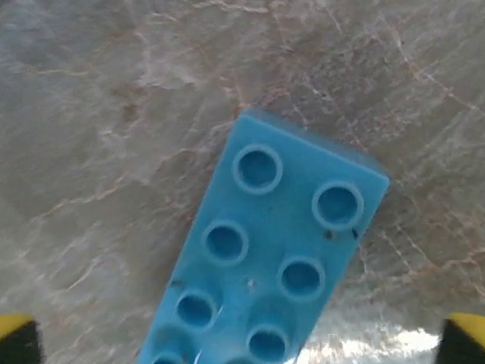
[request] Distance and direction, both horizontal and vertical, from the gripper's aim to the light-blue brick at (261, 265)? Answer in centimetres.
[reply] Right 0.5 cm, then up 1.5 cm
